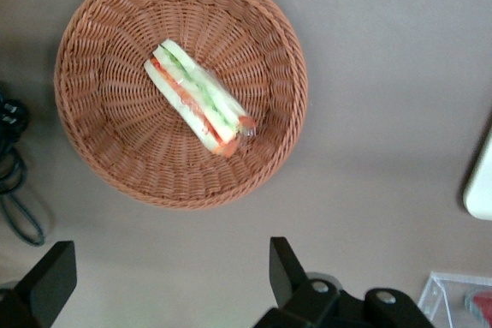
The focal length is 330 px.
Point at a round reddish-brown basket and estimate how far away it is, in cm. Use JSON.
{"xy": [121, 126], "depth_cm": 43.9}
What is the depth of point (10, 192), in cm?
46.8
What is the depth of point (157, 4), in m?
0.387
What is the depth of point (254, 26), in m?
0.383
